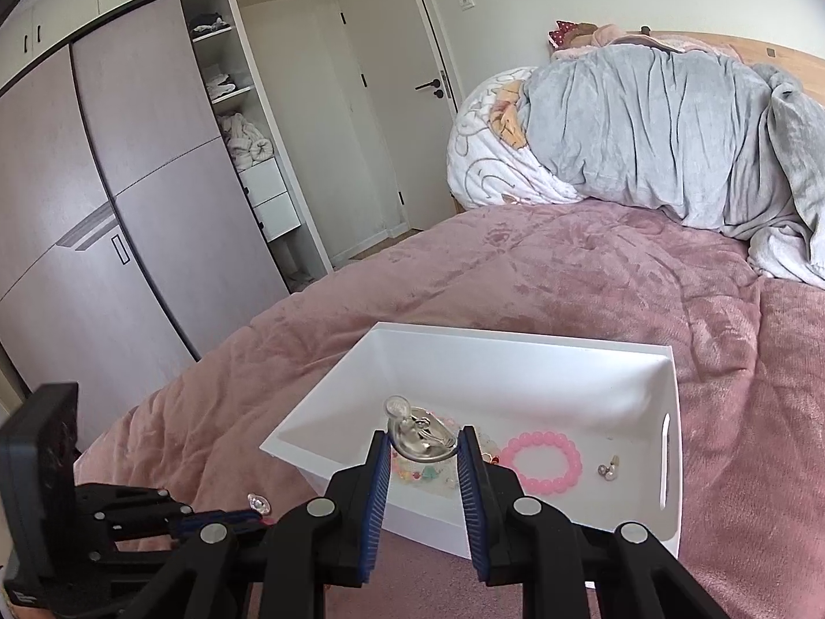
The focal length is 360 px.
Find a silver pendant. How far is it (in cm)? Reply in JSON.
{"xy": [417, 436], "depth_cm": 13.9}
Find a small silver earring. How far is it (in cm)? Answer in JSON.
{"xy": [608, 470], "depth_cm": 26.7}
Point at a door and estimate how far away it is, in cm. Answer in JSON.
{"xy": [391, 97], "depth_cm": 184.4}
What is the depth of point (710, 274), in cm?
43.7
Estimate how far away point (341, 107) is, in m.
1.993
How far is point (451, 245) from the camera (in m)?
0.671
